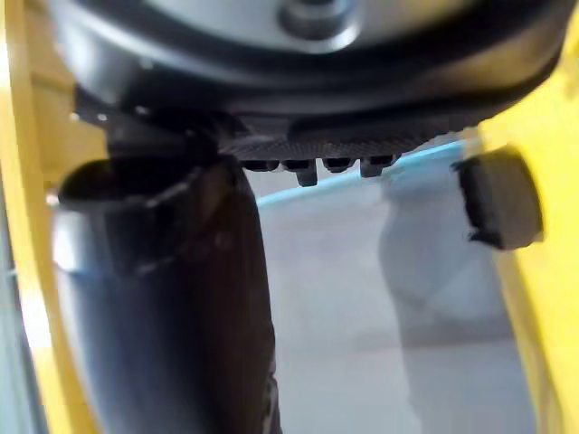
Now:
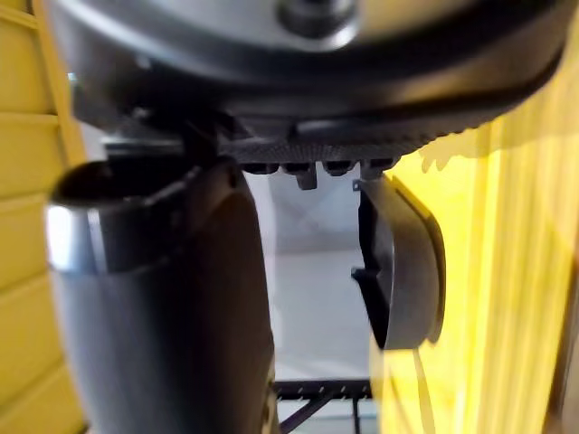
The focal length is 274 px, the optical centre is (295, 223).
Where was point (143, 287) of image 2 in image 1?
on the gripper
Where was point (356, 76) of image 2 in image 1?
on the gripper
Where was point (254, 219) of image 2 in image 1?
on the gripper
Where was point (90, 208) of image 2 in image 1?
on the gripper
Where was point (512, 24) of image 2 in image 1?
on the gripper
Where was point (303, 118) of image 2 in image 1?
on the gripper
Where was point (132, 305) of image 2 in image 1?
on the gripper
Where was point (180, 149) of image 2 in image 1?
on the gripper
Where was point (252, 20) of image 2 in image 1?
moved
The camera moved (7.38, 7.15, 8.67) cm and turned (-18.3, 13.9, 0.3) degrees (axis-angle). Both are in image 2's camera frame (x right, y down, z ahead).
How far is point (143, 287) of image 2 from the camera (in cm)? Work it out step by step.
Match in image 1: it moves with the camera, so can't triangulate
Depth by eye ≈ 4.1 cm
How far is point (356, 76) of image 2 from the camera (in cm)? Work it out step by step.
Match in image 1: it moves with the camera, so can't triangulate
Depth by eye ≈ 5.0 cm
